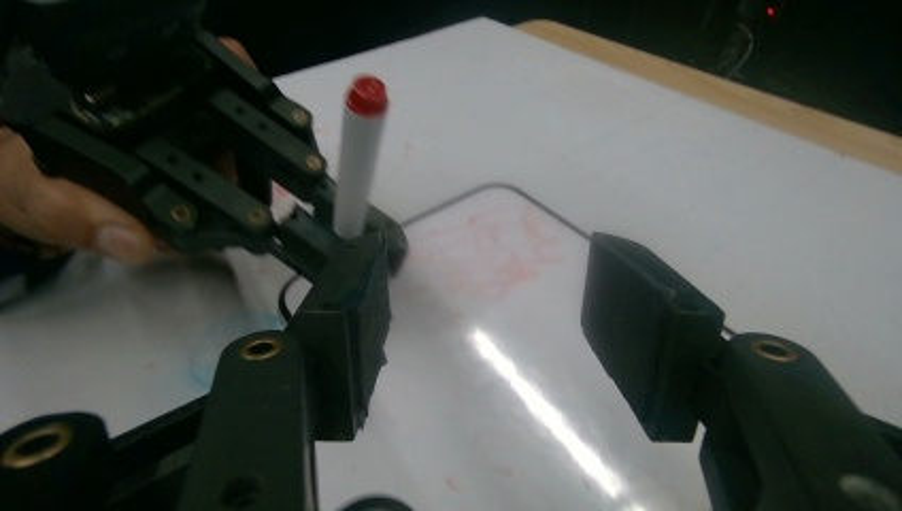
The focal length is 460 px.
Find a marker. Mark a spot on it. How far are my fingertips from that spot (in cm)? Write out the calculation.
Where the fingertips would meet: at (486, 282), depth ≈ 11.2 cm
Marker: at (366, 99), depth ≈ 12.6 cm
Forward = object depth − fingertip depth = 12.6 − 11.2 = 1.4 cm
Right of the fingertips ≈ -3.2 cm
Down from the fingertips ≈ -4.9 cm
Distance = √(forward² + right² + down²) = √(1.4² + (-3.2)² + (-4.9)²) = 6.0 cm
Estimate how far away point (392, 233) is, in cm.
18.1
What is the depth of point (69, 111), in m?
0.139
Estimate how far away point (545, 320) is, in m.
0.223
